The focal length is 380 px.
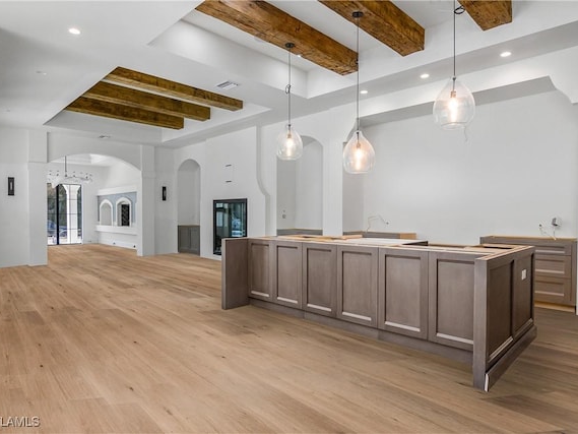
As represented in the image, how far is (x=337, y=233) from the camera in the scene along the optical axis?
6.80m

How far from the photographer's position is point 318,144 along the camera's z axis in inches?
335

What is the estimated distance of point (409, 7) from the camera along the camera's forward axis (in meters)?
4.35

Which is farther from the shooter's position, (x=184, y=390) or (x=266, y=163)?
(x=266, y=163)

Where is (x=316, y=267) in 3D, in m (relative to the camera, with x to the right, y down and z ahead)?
(0.31, 0.56, 4.18)

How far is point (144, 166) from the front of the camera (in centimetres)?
1071

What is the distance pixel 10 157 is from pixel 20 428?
27.6ft

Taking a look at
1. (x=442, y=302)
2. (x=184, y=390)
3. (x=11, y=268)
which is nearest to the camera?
(x=184, y=390)

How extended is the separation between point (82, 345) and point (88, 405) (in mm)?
1258

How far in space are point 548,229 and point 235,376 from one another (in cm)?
467

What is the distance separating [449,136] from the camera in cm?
611

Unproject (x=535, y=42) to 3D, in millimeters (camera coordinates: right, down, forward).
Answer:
(2822, -1996, 4275)

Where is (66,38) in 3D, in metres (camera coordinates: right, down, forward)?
(-2.50, -2.01, 4.29)

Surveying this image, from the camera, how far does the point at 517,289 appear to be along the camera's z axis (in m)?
3.24

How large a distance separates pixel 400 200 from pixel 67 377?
5.60 metres

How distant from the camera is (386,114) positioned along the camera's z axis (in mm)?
6316

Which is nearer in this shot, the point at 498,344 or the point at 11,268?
the point at 498,344

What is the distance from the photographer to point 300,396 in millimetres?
2522

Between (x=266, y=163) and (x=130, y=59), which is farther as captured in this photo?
(x=266, y=163)

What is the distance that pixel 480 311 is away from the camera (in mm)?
2657

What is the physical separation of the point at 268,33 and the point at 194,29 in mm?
1064

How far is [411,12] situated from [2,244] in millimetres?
9357

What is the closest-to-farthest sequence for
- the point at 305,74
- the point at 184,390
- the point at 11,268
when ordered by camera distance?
1. the point at 184,390
2. the point at 305,74
3. the point at 11,268
